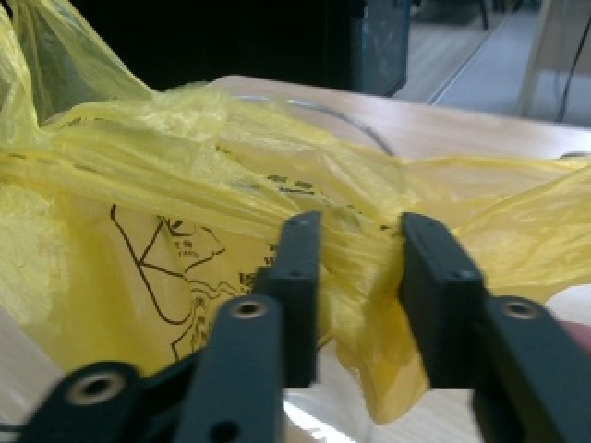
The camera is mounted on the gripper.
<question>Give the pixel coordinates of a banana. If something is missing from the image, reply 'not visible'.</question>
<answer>not visible</answer>
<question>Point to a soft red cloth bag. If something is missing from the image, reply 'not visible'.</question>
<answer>not visible</answer>
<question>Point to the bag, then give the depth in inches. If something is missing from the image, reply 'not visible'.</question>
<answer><215, 185>, 5.9 inches</answer>
